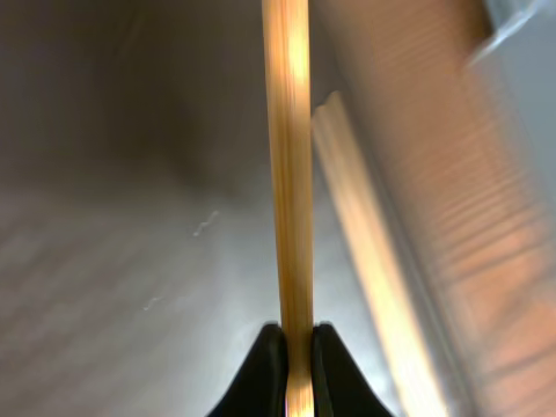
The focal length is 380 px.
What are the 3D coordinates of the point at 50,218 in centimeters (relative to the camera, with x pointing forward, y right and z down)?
(17.1, -10.0, 0.4)

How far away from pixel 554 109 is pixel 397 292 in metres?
0.12

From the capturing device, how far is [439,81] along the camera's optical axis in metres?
0.19

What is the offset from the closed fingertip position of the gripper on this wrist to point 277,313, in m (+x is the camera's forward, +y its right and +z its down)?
(0.092, -0.005, 0.018)

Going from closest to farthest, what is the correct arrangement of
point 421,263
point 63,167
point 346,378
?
point 346,378 → point 63,167 → point 421,263

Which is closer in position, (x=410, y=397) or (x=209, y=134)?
(x=209, y=134)

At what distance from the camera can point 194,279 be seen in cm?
18.1

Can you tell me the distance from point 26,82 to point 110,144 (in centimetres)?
4.2

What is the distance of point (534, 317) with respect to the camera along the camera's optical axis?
207mm

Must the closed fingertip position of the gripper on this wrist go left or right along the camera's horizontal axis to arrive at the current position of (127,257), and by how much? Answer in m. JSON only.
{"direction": "left", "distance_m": 0.073}

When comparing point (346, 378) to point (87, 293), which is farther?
point (87, 293)

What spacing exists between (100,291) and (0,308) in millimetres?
42

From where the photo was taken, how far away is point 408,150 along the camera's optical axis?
188 mm

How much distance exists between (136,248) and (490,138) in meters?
0.19

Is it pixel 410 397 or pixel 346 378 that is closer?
pixel 346 378

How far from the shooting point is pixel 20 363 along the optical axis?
6.85 inches

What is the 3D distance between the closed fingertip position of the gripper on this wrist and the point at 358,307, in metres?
0.10

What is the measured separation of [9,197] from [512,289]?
0.840 ft

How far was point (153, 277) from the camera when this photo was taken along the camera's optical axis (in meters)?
0.18

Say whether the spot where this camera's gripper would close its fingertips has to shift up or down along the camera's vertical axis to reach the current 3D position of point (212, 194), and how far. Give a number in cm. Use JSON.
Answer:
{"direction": "up", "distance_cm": 4.1}

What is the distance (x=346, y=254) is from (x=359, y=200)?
28 millimetres

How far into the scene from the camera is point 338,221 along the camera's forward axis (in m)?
0.19

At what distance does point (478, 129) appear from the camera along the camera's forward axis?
7.59 inches

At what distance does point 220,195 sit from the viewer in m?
0.18

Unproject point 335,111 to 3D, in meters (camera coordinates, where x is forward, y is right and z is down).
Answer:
(0.181, 0.028, -0.047)

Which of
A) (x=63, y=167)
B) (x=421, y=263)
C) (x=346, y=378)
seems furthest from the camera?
(x=421, y=263)

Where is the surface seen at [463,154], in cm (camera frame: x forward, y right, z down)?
(19.3, 9.8, -2.8)
